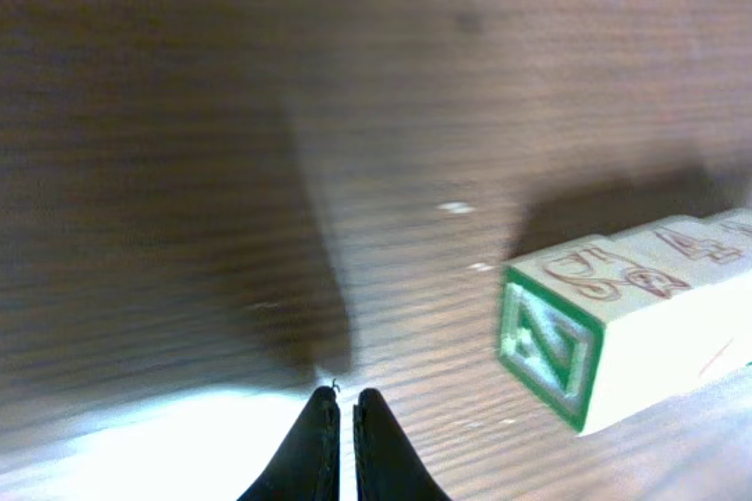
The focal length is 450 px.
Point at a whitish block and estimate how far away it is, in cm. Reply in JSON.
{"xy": [599, 305], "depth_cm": 9.1}
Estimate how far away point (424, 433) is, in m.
0.12
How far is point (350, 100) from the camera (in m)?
0.08
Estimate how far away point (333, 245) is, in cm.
8.8
